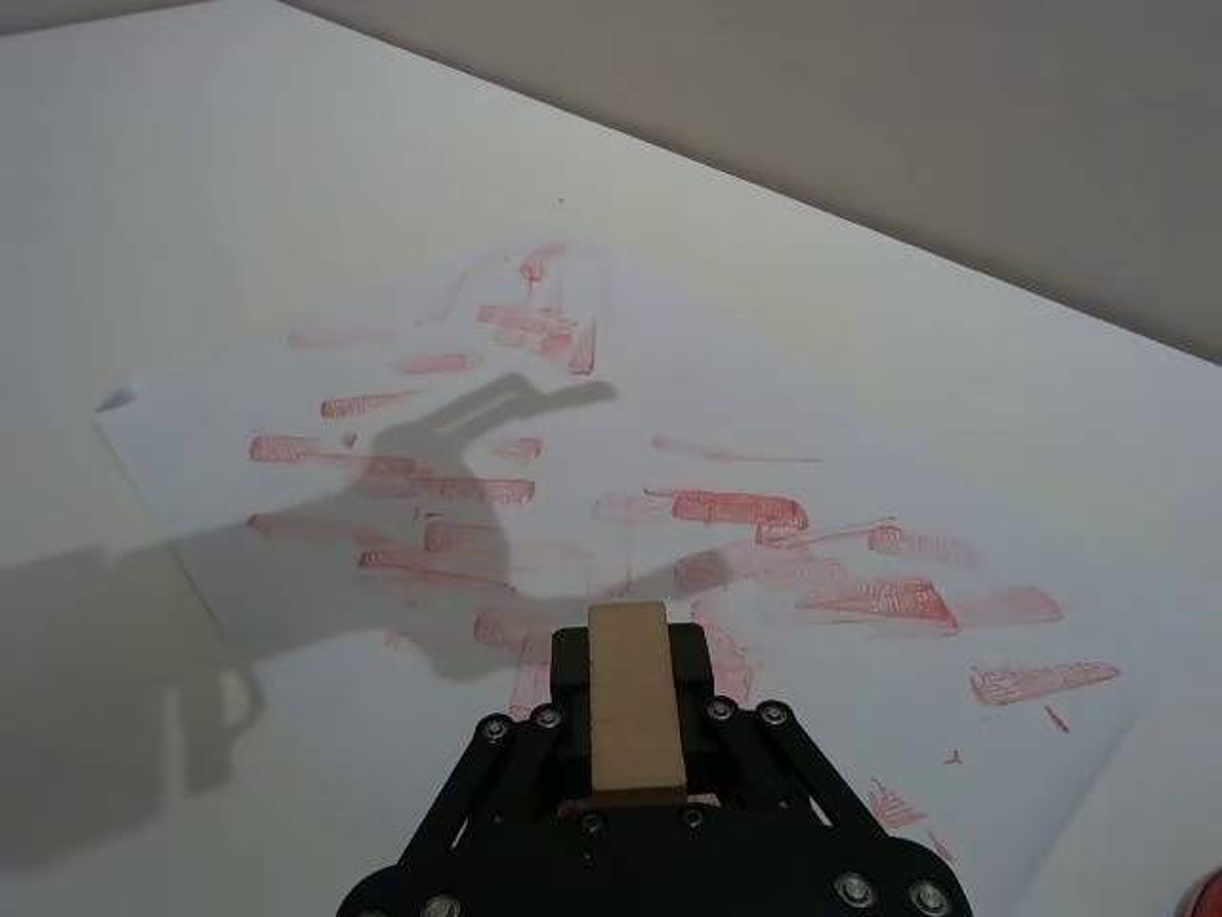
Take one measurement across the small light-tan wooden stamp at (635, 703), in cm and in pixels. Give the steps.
Actual span ≈ 1.6 cm
Edge pixels: (591, 706), (675, 701)
Apparent span = √((675 − 591)² + (706 − 701)²) = 84 px
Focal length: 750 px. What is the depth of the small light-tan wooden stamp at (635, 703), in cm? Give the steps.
Distance = focal length × actual span ÷ apparent span = 750 × 1.6 ÷ 84 = 14.3 cm
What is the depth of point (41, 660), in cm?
19.5
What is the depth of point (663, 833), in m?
0.106
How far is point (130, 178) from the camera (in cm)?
39.2
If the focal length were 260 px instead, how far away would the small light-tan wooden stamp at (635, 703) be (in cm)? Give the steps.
Distance = focal length × actual span ÷ apparent span = 260 × 1.6 ÷ 84 = 5.0 cm
